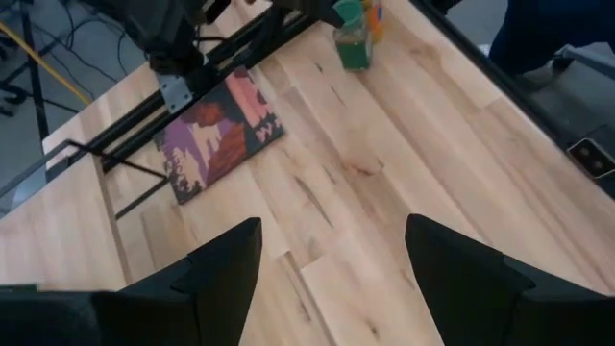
[request] Where along the depth axis is the point at 91,265, counting from the camera?
[reply] 35.9 cm, roughly.
[request] Looking at this photo, what's the depth of the point at 361,176?
[reply] Somewhere near 44.3 cm.
[request] Quick one: the point at 459,174 or the point at 75,48, which is farther out from the camera?
[reply] the point at 75,48
[request] What is the depth value of the point at 279,283?
[reply] That's 43.5 cm.
